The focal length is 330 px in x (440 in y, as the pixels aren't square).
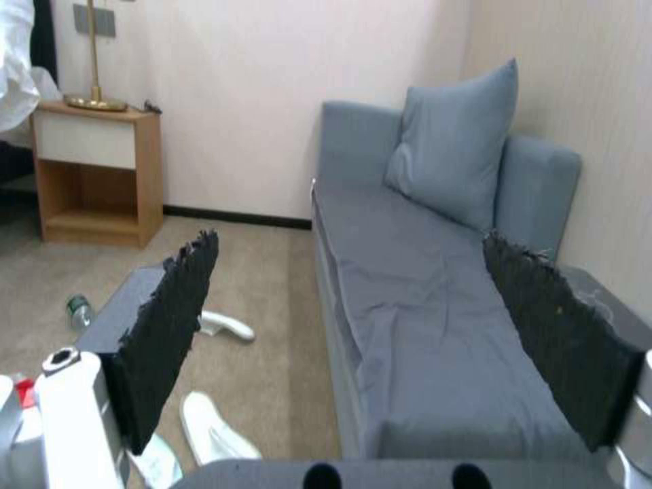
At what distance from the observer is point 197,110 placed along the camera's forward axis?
1.67 m

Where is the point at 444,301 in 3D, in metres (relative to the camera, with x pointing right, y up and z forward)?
(0.262, -0.098, 0.741)

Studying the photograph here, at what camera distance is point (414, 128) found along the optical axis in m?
1.54

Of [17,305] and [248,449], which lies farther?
[17,305]

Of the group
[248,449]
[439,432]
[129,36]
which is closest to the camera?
[439,432]

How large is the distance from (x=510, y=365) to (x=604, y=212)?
63.5 centimetres

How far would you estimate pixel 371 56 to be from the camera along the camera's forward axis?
1716mm

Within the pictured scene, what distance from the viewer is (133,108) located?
149.9 centimetres

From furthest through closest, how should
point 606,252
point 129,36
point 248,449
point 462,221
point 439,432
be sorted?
point 129,36
point 462,221
point 606,252
point 248,449
point 439,432

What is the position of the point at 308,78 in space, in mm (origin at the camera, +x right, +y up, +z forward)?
(-102, 645, 1706)

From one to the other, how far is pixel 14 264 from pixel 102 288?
35.5 cm

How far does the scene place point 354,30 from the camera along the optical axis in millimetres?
1676

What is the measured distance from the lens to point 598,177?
97.2 cm

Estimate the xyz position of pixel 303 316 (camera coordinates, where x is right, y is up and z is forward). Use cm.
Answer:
(-9.3, -20.4, 123.1)

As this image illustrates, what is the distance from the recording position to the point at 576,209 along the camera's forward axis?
1.04 m

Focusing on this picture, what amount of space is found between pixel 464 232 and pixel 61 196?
1663 mm

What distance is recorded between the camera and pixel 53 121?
124.3 centimetres

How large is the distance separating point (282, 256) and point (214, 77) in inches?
29.77

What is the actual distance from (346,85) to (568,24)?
0.95 m

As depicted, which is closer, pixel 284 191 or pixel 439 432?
pixel 439 432

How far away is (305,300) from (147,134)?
88.9 centimetres

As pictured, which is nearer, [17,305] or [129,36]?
[17,305]

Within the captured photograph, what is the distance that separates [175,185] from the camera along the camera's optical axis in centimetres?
174.2
